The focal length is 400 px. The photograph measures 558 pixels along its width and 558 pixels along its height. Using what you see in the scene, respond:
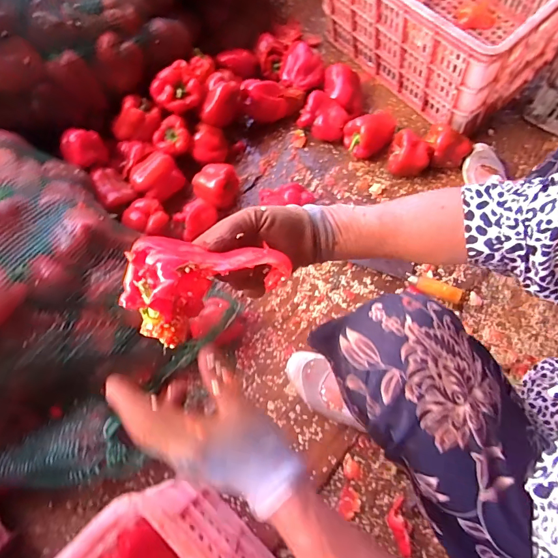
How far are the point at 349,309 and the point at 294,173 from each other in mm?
352

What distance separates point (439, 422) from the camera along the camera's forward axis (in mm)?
311

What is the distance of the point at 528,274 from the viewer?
0.38m

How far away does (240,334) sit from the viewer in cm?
77.7

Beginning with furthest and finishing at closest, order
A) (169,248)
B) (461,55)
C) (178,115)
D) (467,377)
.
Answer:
(178,115) → (461,55) → (169,248) → (467,377)

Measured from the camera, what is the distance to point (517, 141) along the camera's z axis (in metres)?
1.01

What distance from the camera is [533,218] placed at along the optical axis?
1.139ft

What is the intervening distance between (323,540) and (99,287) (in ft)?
1.69

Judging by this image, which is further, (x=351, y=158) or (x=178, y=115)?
(x=351, y=158)

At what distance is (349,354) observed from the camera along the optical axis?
1.126 feet

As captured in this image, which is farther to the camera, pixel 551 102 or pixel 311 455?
pixel 551 102

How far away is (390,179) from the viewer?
0.93 m

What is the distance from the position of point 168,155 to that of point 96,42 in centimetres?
24.6

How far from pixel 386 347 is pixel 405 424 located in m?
0.07

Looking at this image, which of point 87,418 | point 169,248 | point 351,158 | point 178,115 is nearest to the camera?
point 169,248

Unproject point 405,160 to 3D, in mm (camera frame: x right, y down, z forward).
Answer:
(278, -260, 879)

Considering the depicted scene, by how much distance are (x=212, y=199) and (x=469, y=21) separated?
2.748ft

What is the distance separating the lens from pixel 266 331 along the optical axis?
0.78 metres

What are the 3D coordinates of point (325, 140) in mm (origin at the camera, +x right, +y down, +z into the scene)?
(113, -337, 975)

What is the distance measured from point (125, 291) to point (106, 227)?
39.3 centimetres

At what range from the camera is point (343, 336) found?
0.35 metres

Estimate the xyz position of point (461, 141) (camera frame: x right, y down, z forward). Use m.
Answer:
(0.407, -0.308, 0.896)

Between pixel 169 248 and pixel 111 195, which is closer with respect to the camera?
pixel 169 248
